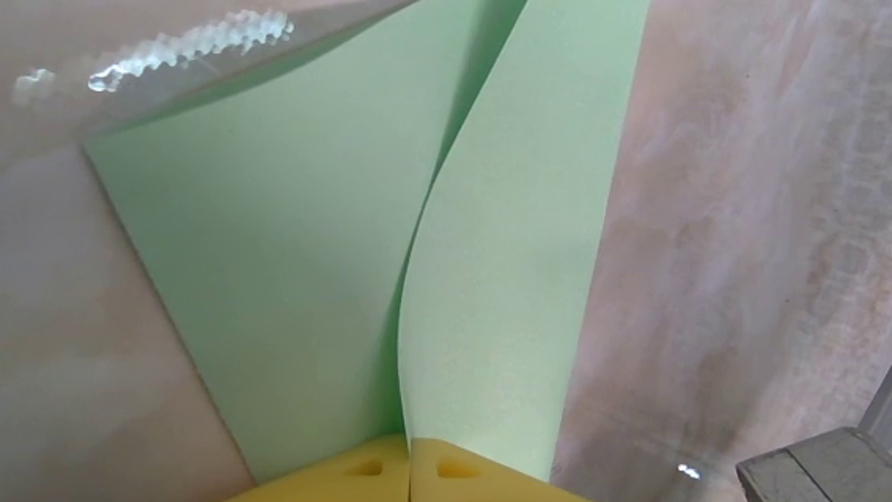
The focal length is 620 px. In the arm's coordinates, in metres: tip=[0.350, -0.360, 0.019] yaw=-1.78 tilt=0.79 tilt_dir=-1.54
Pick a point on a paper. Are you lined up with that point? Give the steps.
Paper: pixel (307, 252)
Where the gripper would land if lowered vertically: (403, 461)
Offset right in the picture ≈ -0.016 m
Offset up in the picture ≈ 0.037 m
Picture right, in the arm's axes = (cos(yaw), sin(yaw)) = (cos(-1.78), sin(-1.78)) = (-0.208, -0.978)
Picture up, in the arm's axes = (-sin(yaw), cos(yaw)) = (0.978, -0.208)
Move = offset right × picture right + offset up × picture up = -0.016 × (-0.208, -0.978) + 0.037 × (0.978, -0.208) = (0.040, 0.008) m
Goal = tip + move = (0.350, -0.360) + (0.040, 0.008) = (0.390, -0.352) m
Distance to move = √(0.040² + 0.008²) = 0.041 m
Lined up (within 0.02 m)? 0.041 ≥ 0.02, so no
